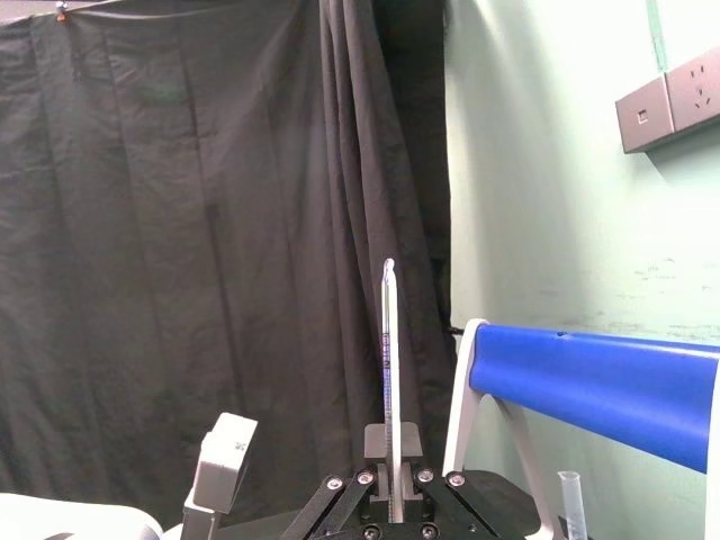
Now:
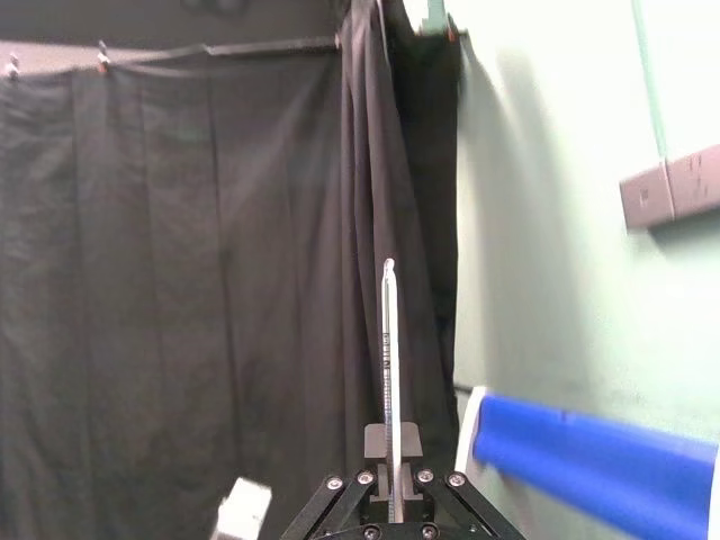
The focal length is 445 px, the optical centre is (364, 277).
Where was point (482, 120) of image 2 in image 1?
[470, 51]
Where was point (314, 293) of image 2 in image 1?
[306, 243]
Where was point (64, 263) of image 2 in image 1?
[47, 228]
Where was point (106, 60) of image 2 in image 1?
[63, 5]
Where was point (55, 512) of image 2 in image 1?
[69, 471]
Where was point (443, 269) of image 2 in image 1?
[436, 211]
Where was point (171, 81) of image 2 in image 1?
[137, 26]
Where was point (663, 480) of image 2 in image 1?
[662, 388]
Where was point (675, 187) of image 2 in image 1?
[675, 102]
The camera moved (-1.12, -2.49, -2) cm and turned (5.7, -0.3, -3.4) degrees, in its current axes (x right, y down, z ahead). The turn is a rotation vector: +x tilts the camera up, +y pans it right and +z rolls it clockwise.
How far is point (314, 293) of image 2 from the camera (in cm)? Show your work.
Match in image 1: (306, 243)
Lens distortion: small
Corrected for the turn = (306, 243) rotated by (-5.7, 0.3, 3.4) degrees = (309, 284)
Disparity in y = 284 - 293 = -9 px, too small to triangulate
Depth ~ 116.8 cm
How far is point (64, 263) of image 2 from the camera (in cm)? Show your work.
Match in image 1: (47, 228)
Lens distortion: small
Corrected for the turn = (47, 228) rotated by (-5.7, 0.3, 3.4) degrees = (55, 254)
Disparity in x = 55 - 64 = -9 px, too small to triangulate
Depth ~ 119.1 cm
